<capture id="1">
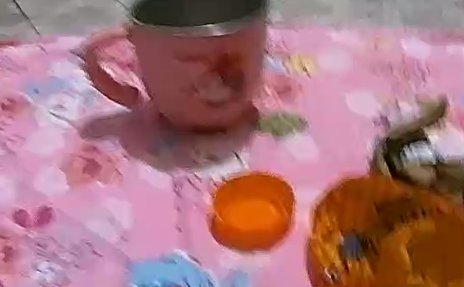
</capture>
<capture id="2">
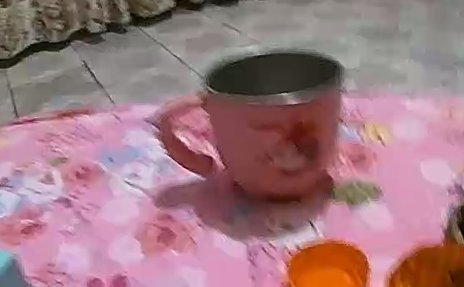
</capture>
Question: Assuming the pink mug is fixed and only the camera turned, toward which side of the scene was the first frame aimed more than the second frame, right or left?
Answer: Right.

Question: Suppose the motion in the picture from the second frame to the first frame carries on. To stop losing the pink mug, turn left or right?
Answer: Left.

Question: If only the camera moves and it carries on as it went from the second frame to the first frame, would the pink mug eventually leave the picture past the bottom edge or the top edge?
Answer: The top edge.

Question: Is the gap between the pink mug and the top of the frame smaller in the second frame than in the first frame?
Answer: No.

